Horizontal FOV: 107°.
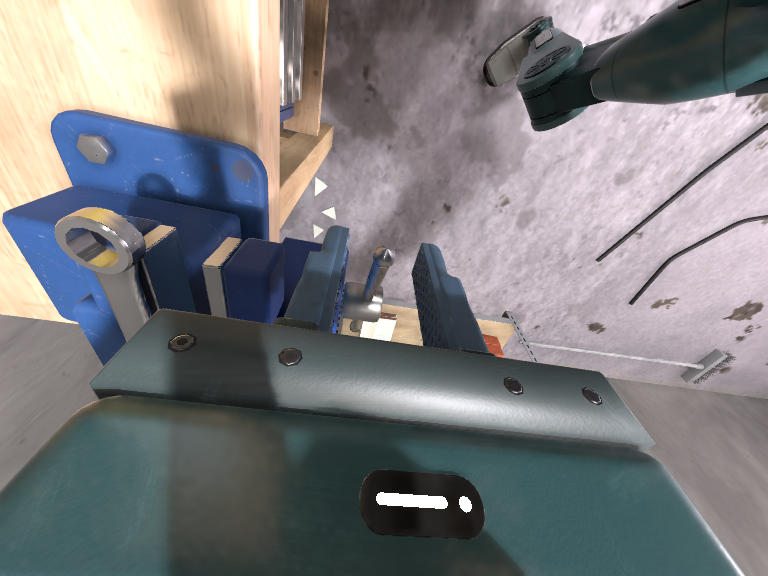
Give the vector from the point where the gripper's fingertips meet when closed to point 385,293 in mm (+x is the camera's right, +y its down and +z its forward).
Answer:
(8, 47, 1245)

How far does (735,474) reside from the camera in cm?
147.0

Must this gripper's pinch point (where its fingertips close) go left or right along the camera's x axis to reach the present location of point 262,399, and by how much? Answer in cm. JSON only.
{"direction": "left", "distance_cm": 2.1}

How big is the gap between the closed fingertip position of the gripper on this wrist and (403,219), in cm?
105.0

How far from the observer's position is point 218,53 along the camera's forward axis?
0.167 metres

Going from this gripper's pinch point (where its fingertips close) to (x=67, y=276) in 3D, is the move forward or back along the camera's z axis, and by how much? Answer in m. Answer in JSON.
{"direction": "forward", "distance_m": 0.021}

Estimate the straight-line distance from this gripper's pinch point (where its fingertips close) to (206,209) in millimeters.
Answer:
141

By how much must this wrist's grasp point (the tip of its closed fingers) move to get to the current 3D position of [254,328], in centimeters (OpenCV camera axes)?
(-2.7, 2.8, -8.9)

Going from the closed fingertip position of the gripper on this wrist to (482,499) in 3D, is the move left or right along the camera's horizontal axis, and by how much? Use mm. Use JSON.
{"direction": "right", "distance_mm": 16}

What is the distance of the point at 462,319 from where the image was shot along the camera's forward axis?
0.102 metres

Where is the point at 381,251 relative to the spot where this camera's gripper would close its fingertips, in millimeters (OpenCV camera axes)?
(0, 0, -2)

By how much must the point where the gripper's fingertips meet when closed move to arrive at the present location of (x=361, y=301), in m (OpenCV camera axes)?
(-0.016, 0.029, 0.057)

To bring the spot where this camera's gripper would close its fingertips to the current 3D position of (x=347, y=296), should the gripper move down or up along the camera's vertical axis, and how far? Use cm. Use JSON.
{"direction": "down", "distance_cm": 2.6}

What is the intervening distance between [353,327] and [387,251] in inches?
5.83

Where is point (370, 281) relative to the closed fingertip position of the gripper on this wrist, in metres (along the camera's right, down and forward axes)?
(-0.007, 0.015, 0.026)

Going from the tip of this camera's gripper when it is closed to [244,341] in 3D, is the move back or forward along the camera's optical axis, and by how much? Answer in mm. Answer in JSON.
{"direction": "back", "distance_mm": 92}

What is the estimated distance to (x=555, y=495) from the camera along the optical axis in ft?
0.156

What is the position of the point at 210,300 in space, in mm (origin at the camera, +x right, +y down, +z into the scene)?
(-72, 5, 118)
